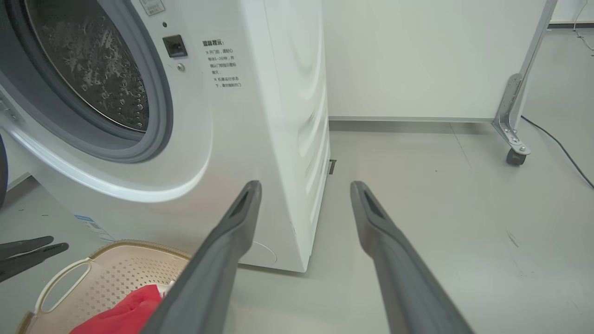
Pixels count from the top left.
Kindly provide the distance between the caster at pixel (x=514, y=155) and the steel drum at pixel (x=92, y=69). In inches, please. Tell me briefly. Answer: Roughly 42.2 inches.
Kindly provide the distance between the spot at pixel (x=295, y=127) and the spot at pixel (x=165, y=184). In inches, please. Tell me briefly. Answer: Roughly 9.7 inches.
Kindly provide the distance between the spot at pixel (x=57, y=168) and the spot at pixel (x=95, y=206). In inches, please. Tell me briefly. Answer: Roughly 4.0 inches.
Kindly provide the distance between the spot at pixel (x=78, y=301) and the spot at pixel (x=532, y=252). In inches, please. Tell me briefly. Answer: Roughly 36.6 inches.
